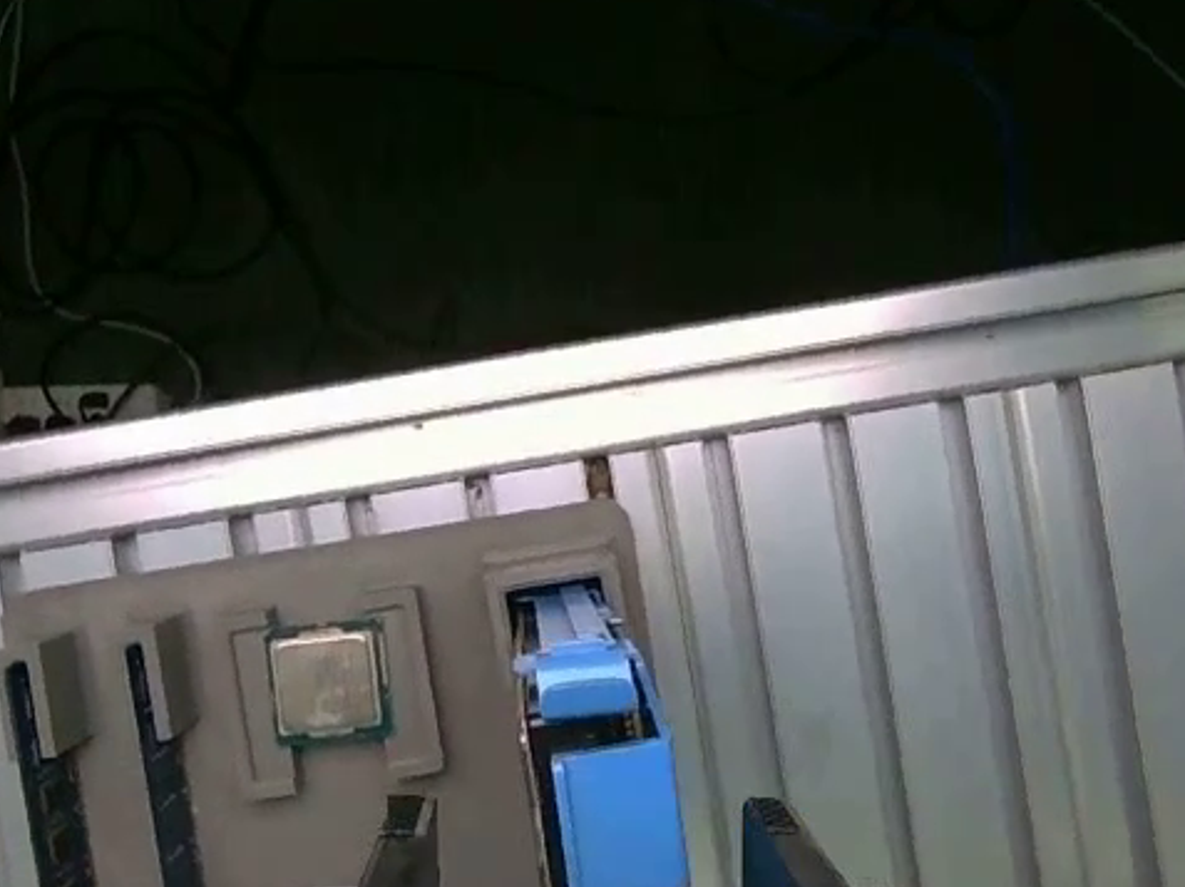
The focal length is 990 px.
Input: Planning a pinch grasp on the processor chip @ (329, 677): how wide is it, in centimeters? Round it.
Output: roughly 3 cm
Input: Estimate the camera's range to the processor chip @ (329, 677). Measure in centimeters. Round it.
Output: roughly 30 cm
